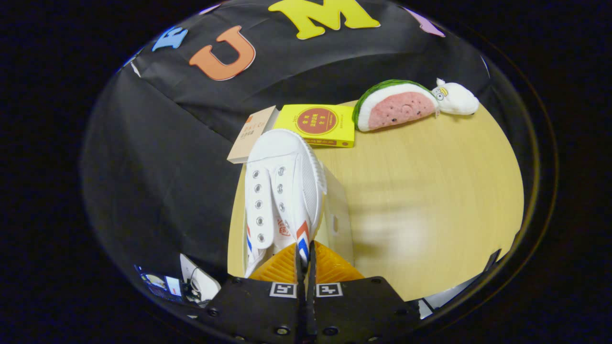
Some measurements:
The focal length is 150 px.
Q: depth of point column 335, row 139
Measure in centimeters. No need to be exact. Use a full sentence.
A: Looking through the camera, point column 335, row 139 is about 44 centimeters away.
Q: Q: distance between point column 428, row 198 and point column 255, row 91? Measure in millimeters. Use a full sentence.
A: Between point column 428, row 198 and point column 255, row 91, the distance is 853 millimeters.
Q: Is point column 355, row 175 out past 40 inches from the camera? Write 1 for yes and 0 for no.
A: 0
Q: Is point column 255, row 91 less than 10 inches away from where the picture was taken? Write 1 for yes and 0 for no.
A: 0
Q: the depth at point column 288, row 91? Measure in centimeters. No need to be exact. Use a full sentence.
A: In camera coordinates, point column 288, row 91 has a depth of 63 centimeters.
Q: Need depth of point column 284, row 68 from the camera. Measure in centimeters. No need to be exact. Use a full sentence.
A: The distance between the lens and point column 284, row 68 is 51 centimeters.
